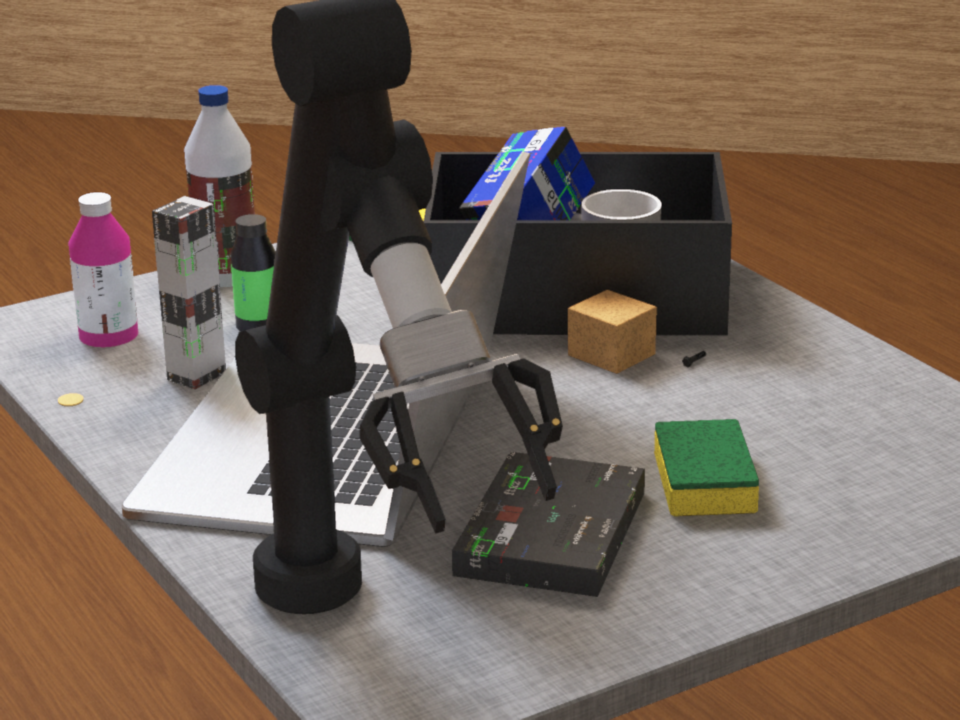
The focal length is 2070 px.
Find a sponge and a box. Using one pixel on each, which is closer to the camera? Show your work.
Sponge: pixel (706, 467), depth ~ 174.6 cm
Box: pixel (611, 331), depth ~ 196.6 cm
Comparison: 174.6 < 196.6
Closer to the camera: sponge
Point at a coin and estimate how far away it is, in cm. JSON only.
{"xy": [70, 400], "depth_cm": 194.4}
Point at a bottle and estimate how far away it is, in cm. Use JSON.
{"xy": [251, 271], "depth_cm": 204.6}
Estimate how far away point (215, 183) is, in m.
2.13
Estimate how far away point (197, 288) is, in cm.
193.1
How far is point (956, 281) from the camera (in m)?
4.02
